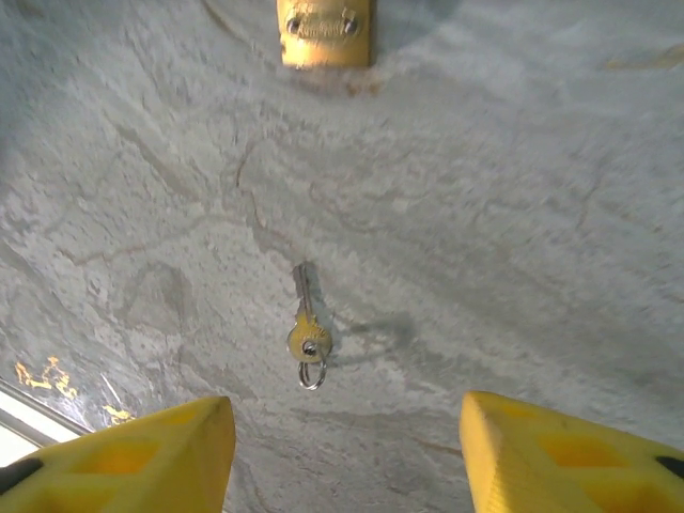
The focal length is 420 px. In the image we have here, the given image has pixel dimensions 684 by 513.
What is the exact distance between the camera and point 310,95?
0.466 ft

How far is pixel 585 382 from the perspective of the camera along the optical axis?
12.2cm

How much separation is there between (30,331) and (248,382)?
0.11 m

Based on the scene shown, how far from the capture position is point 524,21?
12.1cm

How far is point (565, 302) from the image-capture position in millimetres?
123

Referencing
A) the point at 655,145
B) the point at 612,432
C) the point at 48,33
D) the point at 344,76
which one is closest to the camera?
the point at 612,432

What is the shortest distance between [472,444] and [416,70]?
10.8 cm

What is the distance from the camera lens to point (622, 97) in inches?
4.56

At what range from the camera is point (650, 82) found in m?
0.11

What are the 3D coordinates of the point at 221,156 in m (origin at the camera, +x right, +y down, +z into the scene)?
(-0.045, -0.037, 0.154)

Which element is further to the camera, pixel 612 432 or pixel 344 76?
pixel 344 76

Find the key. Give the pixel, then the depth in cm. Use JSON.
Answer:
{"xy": [308, 331], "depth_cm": 14.7}

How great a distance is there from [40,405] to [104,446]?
0.16 metres

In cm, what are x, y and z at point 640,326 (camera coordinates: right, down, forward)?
(8.4, 2.0, 11.7)

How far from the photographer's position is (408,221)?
0.446 ft

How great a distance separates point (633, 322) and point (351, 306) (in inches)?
3.31

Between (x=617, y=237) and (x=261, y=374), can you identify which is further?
(x=261, y=374)

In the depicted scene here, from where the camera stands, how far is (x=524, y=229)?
0.413ft
